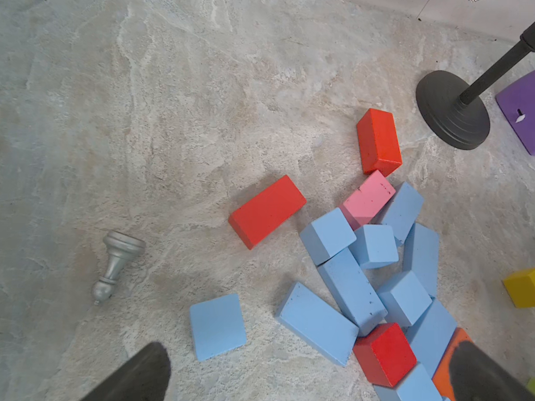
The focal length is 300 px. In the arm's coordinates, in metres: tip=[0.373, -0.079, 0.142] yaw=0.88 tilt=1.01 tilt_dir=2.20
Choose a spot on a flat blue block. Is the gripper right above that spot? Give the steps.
Flat blue block: at (219, 325)
Spot straight below the gripper: (241, 353)
Offset right in the picture ≈ -0.020 m
Offset up in the picture ≈ 0.015 m
Picture right, in the arm's axes = (cos(yaw), sin(yaw)) = (cos(0.88), sin(0.88)) = (0.637, 0.771)
Picture up, in the arm's axes = (-sin(yaw), cos(yaw)) = (-0.771, 0.637)
Move = offset right · picture right + offset up · picture up = -0.020 · (0.637, 0.771) + 0.015 · (-0.771, 0.637) = (-0.024, -0.006) m
New position = tip + move = (0.373, -0.079) + (-0.024, -0.006) = (0.349, -0.085) m
Distance to move = √((-0.024)² + (-0.006)²) = 0.025 m
Lined up (within 0.02 m)? 0.025 ≥ 0.02, so no
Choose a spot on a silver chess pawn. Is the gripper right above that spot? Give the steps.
Silver chess pawn: at (114, 268)
Spot straight below the gripper: (241, 353)
Offset right in the picture ≈ -0.085 m
Offset up in the picture ≈ 0.044 m
Picture right, in the arm's axes = (cos(yaw), sin(yaw)) = (cos(0.88), sin(0.88)) = (0.637, 0.771)
Picture up, in the arm's axes = (-sin(yaw), cos(yaw)) = (-0.771, 0.637)
Move = offset right · picture right + offset up · picture up = -0.085 · (0.637, 0.771) + 0.044 · (-0.771, 0.637) = (-0.088, -0.038) m
New position = tip + move = (0.373, -0.079) + (-0.088, -0.038) = (0.285, -0.117) m
Distance to move = √((-0.088)² + (-0.038)²) = 0.096 m
Lined up (within 0.02 m)? 0.096 ≥ 0.02, so no
